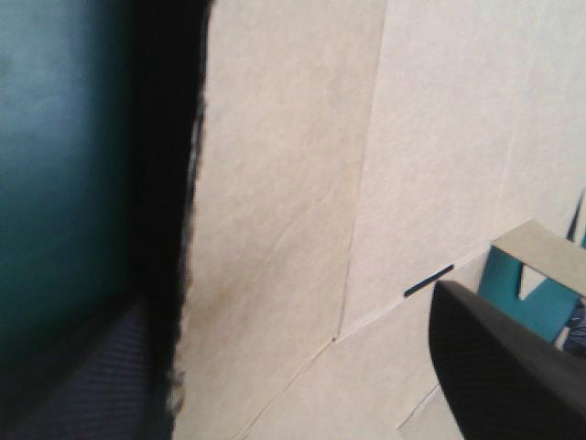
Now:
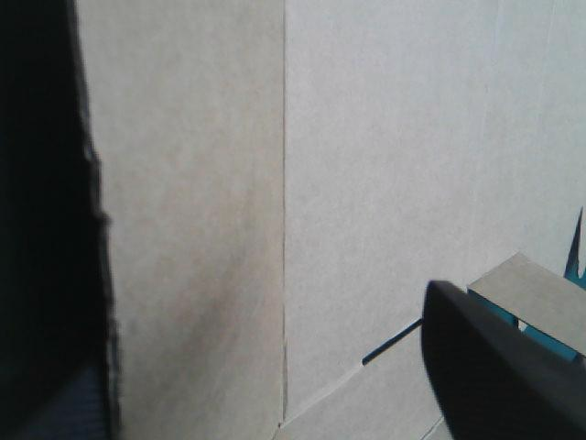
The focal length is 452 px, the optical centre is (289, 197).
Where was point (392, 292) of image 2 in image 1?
[433, 234]
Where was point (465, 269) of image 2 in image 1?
[490, 228]
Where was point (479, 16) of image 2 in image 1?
out of view
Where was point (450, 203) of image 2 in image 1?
[488, 156]
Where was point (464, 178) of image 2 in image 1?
[502, 134]
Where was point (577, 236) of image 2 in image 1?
[575, 216]
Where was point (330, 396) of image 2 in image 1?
[376, 322]
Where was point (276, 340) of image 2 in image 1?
[345, 254]
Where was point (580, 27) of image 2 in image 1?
out of view
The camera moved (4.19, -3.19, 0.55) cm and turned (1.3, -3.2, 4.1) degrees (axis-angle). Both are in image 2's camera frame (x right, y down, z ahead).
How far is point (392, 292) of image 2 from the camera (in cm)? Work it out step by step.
In image 1: (433, 234)
Lens distortion: small
Corrected for the turn = (433, 234) rotated by (-1.3, 3.2, -4.1) degrees = (464, 234)
Disparity in x = 464 - 392 = 72 px
Pixels from centre = 464 - 289 = 175 px
Depth = (focal length * move right - pixels from centre * move ahead) / disparity = (452 * 4.19 - 175 * 0.55) / 72 = (1893.88 - 96.25) / 72 = 1797.63 / 72 = 25.0 cm
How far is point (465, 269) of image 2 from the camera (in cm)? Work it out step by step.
In image 1: (490, 228)
Lens distortion: small
Corrected for the turn = (490, 228) rotated by (-1.3, 3.2, -4.1) degrees = (523, 224)
Disparity in x = 523 - 465 = 58 px
Pixels from centre = 523 - 289 = 234 px
Depth = (focal length * move right - pixels from centre * move ahead) / disparity = (452 * 4.19 - 234 * 0.55) / 58 = (1893.88 - 128.7) / 58 = 1765.18 / 58 = 30.4 cm
